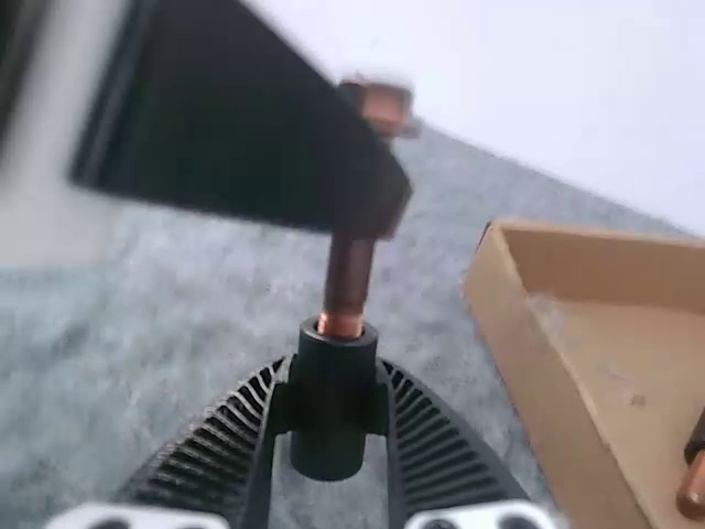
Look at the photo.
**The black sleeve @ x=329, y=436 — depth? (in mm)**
116 mm

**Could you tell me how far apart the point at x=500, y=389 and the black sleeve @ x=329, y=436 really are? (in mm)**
101 mm

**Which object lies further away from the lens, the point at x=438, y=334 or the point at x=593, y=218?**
The point at x=593, y=218

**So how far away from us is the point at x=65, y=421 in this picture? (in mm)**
152 mm

